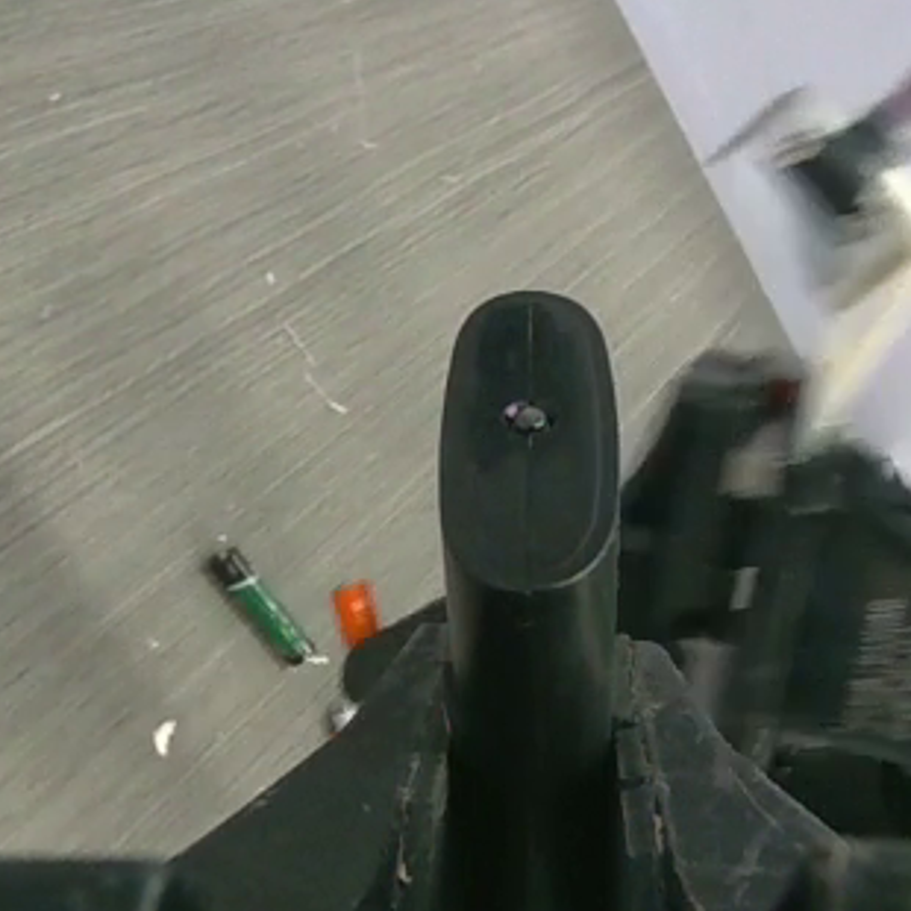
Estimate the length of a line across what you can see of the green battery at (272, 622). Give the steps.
Actual size ≈ 4.6 cm
Edges: (214, 551), (305, 662)
Size in the image = √((305 - 214)² + (662 - 551)²) = 144 px
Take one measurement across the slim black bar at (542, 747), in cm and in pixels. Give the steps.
Actual size ≈ 1.3 cm
Edges: (451, 747), (612, 747)
Size in the image = 612 - 451 = 161 px
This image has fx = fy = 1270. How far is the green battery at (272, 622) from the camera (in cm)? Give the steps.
Distance = focal length × actual size / size in the image = 1270 × 4.6 / 144 = 40.6 cm
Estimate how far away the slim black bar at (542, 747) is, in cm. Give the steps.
Distance = focal length × actual size / size in the image = 1270 × 1.3 / 161 = 10.3 cm
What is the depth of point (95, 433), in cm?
37.7
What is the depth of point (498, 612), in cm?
9.6
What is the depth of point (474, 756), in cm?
10.4
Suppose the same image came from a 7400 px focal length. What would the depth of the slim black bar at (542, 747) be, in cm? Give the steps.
Distance = focal length × actual size / size in the image = 7400 × 1.3 / 161 = 59.8 cm
